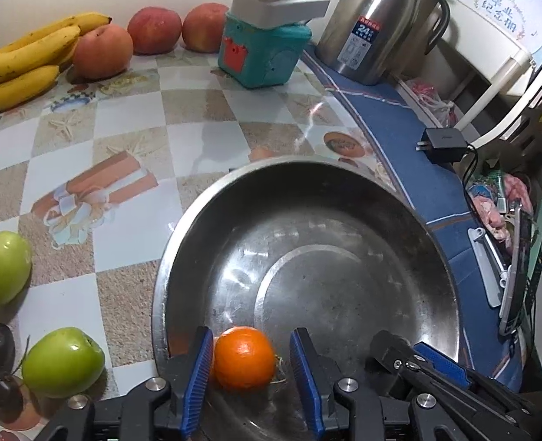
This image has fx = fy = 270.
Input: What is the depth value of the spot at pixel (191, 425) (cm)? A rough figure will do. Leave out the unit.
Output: 6
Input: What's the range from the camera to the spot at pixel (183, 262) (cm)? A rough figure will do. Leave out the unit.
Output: 14
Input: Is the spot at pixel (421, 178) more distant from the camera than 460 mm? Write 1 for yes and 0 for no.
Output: 0
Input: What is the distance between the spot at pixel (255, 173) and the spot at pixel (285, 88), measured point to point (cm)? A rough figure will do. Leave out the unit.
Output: 19
